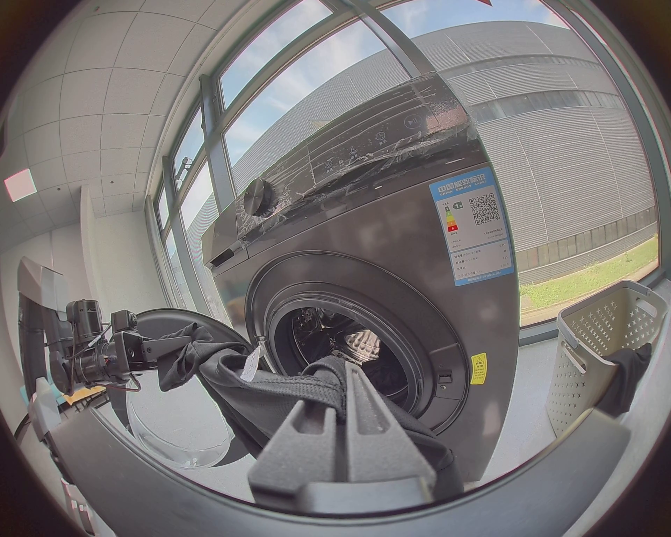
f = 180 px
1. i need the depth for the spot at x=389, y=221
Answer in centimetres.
19.1
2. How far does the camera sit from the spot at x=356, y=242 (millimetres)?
217
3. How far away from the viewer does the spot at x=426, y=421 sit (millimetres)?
242
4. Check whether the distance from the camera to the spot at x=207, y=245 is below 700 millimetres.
Yes.
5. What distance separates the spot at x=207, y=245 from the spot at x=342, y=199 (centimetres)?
38.6
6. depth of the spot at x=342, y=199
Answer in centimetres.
20.8
